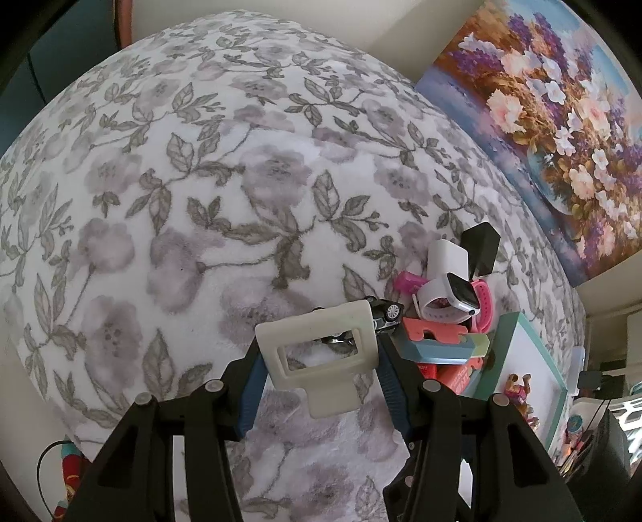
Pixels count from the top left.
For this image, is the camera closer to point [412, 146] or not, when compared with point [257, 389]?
no
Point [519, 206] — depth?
33.6cm
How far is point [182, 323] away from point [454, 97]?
51.3cm
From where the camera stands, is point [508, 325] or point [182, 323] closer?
point [182, 323]
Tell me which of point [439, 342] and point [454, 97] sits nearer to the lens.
point [439, 342]
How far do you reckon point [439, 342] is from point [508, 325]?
14.0cm
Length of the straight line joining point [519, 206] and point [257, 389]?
50.1cm
